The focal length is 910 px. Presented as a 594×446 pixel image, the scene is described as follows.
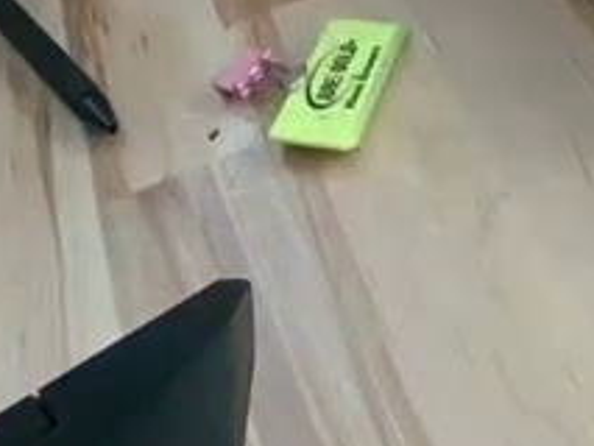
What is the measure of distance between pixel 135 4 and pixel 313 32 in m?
0.061

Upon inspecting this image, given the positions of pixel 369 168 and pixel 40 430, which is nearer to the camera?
pixel 40 430

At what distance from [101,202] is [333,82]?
65mm

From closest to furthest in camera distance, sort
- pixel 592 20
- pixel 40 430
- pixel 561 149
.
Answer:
1. pixel 40 430
2. pixel 561 149
3. pixel 592 20

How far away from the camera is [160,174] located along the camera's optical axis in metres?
0.233

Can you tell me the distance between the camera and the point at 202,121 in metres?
0.240

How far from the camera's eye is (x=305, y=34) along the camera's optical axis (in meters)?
0.252

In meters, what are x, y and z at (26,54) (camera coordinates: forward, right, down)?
(0.271, -0.078, -0.050)

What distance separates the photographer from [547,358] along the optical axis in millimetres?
177

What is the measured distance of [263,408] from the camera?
0.186 metres

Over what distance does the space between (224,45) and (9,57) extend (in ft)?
0.222

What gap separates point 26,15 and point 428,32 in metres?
0.126

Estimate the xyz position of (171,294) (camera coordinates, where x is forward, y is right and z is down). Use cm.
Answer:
(20.9, -2.7, 1.6)

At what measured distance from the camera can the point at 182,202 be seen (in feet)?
0.738

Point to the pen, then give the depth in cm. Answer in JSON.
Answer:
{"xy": [15, 23], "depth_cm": 28.1}

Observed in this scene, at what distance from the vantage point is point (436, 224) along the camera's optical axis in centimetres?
20.2

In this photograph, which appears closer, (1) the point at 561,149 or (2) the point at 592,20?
(1) the point at 561,149

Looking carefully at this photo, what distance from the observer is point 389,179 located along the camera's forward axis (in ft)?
0.700
